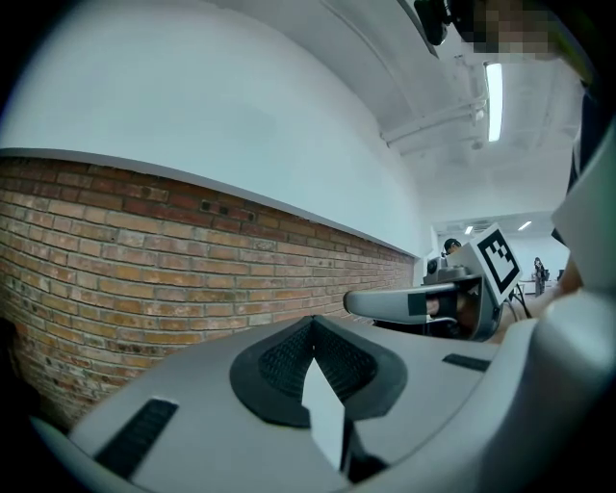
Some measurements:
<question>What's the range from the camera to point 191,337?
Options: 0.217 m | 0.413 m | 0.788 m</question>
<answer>0.413 m</answer>
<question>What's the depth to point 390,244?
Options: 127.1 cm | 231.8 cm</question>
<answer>127.1 cm</answer>
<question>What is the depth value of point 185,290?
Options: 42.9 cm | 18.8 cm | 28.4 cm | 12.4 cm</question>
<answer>42.9 cm</answer>
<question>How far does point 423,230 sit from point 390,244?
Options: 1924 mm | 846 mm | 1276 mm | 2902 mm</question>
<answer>1924 mm</answer>
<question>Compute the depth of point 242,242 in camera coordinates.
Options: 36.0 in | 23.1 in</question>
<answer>23.1 in</answer>
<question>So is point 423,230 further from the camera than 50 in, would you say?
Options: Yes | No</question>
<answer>Yes</answer>
